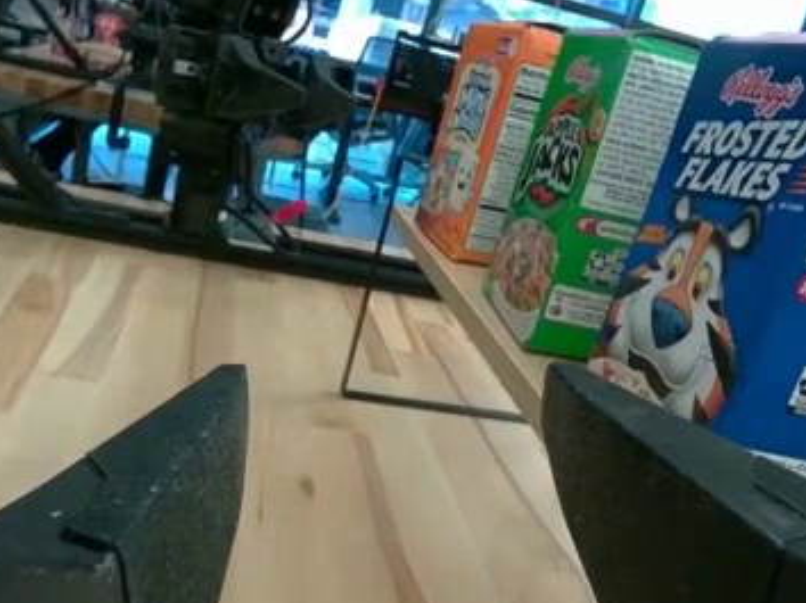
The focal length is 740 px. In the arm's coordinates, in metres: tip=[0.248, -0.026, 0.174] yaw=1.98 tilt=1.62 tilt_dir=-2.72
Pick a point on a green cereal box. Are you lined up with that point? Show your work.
Green cereal box: at (624, 69)
Going straight down, the gripper lands: below the image
Offset right in the image ≈ 0.078 m
Offset up in the image ≈ 0.177 m
Image right, in the arm's axes = (cos(yaw), sin(yaw)) = (cos(1.98), sin(1.98)) = (-0.398, 0.917)
Image up, in the arm's axes = (-sin(yaw), cos(yaw)) = (-0.917, -0.398)
Move = offset right × image right + offset up × image up = 0.078 × (-0.398, 0.917) + 0.177 × (-0.917, -0.398) = (-0.193, 0.001) m
New position = tip + move = (0.248, -0.026) + (-0.193, 0.001) = (0.055, -0.025) m
Length of the move = √((-0.193)² + 0.001²) = 0.193 m
Lined up (within 0.02 m)? 0.193 ≥ 0.02, so no
